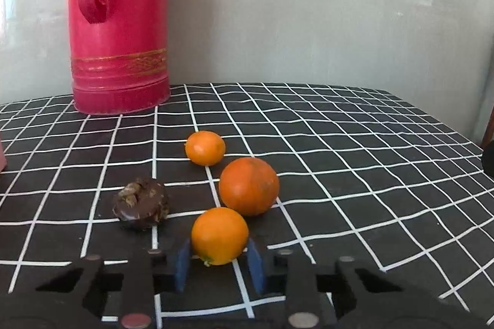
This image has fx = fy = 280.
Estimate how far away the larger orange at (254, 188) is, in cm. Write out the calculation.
True size ~ 3.9 cm
Edge pixels: (222, 172), (276, 199)
Apparent size = sqrt((276 - 222)**2 + (199 - 172)**2) = 60 px
Depth = focal length * true size / apparent size = 280 * 3.9 / 60 = 18.2 cm
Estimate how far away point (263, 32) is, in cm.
46.0
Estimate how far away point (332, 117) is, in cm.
36.5
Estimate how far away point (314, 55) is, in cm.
49.9
